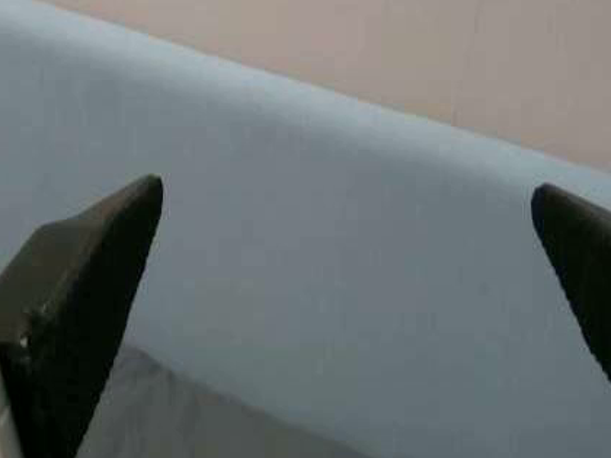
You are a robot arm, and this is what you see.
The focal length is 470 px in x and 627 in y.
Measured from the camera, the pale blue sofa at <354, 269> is 68.7 cm away.
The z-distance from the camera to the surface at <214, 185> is 70.4 cm.
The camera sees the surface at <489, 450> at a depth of 70.0 cm.
